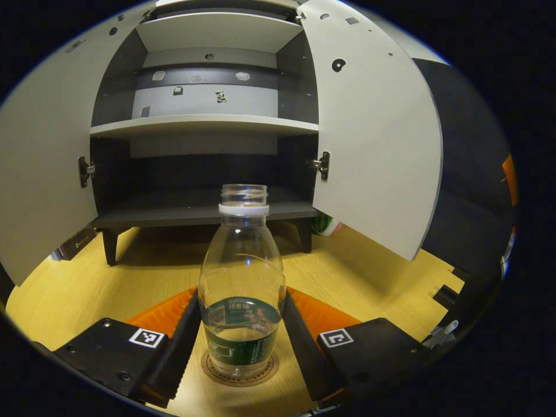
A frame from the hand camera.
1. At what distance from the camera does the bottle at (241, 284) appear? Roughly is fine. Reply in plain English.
I'd say 100 millimeters.
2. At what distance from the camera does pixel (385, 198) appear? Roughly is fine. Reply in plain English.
I'd say 231 millimeters.
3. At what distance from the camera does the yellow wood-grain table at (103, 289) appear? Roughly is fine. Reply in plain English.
I'd say 184 millimeters.
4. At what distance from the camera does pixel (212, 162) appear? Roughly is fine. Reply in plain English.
I'd say 513 millimeters.
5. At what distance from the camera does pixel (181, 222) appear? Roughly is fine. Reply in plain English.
I'd say 283 millimeters.
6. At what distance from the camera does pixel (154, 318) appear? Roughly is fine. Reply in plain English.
I'd say 74 millimeters.
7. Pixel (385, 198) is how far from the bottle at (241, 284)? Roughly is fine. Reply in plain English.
228 millimeters or so.
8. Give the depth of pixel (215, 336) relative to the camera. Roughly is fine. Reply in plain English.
That's 95 millimeters.
